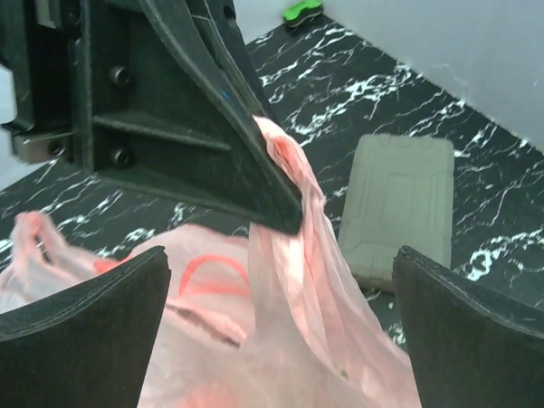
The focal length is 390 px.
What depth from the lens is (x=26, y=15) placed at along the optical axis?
0.400 feet

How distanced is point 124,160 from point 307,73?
57.2cm

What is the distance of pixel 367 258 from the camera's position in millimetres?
417

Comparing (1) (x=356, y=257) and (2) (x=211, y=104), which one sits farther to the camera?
(1) (x=356, y=257)

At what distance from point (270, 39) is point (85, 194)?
17.01 inches

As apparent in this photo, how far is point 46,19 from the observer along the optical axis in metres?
0.122

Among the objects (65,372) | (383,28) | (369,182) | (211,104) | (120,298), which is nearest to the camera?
(65,372)

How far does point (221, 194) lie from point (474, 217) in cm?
42.0

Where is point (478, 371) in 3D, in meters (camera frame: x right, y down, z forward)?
(0.044, 0.036, 0.082)

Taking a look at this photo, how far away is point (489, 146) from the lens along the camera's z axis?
51.6cm

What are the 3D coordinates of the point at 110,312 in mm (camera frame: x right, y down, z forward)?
(-41, 27, 100)

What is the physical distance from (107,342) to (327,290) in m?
0.076

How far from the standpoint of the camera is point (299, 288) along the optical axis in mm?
141

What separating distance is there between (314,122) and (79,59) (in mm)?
498

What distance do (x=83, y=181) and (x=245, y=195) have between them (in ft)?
1.928

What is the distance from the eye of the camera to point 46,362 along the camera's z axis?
0.074 m

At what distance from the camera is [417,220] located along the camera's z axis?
429mm

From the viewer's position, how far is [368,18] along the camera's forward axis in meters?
0.646

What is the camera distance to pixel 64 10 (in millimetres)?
120

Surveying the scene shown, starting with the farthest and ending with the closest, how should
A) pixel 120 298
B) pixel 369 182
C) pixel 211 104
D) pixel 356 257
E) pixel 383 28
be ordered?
1. pixel 383 28
2. pixel 369 182
3. pixel 356 257
4. pixel 211 104
5. pixel 120 298

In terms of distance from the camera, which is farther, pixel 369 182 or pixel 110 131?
pixel 369 182

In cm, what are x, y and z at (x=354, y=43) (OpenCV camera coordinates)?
(14.6, -28.2, 68.5)

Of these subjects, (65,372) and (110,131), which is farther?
(110,131)
